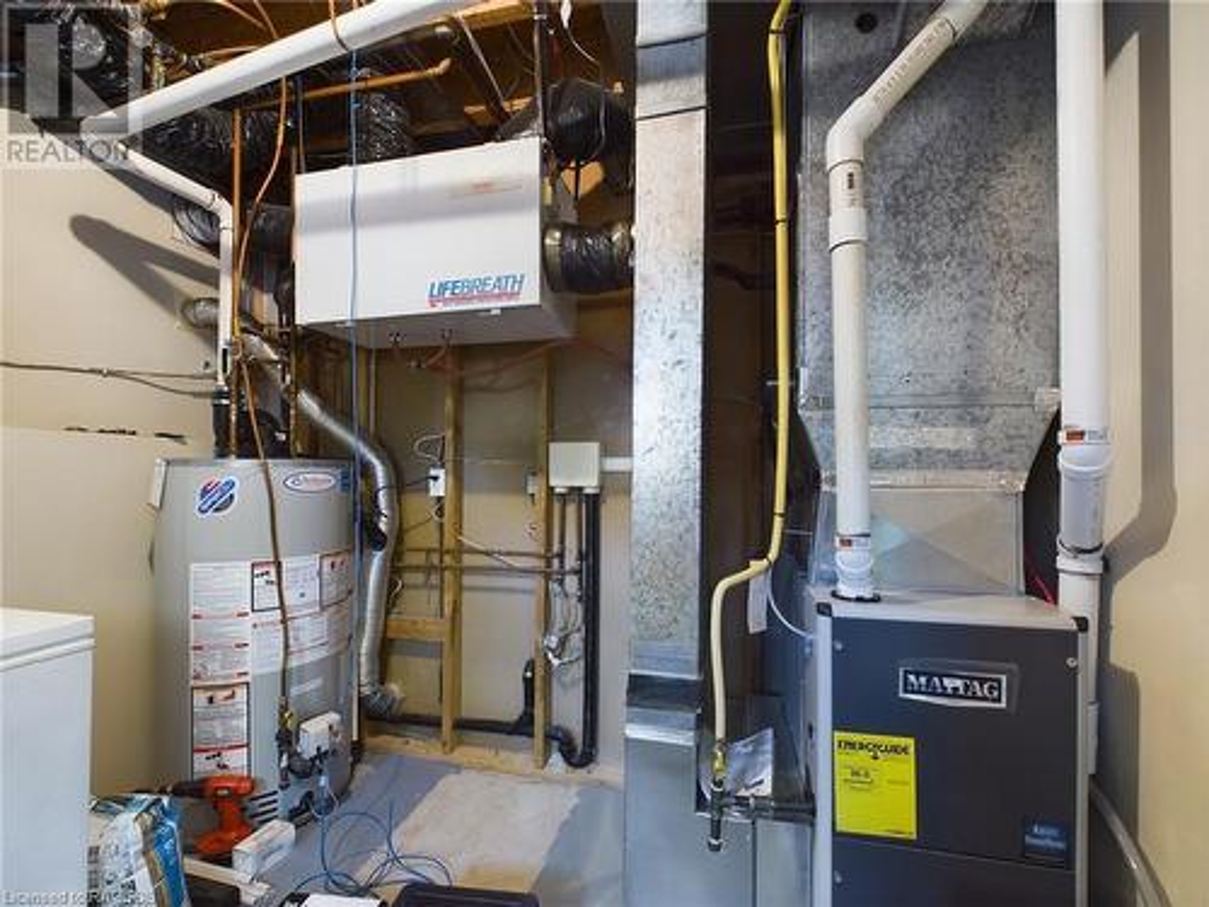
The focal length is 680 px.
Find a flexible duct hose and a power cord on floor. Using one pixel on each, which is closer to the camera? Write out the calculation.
Flexible duct hose: at (378, 550), depth ≈ 233.6 cm
Power cord on floor: at (385, 854), depth ≈ 185.5 cm
Depths: 185.5 < 233.6
Closer: power cord on floor
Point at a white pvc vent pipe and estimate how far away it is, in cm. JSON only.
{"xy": [223, 238], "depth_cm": 214.1}
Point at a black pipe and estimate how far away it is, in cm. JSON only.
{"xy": [588, 663], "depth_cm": 226.1}
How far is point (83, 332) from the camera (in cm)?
195.8
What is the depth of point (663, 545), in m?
1.40
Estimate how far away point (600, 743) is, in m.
2.29
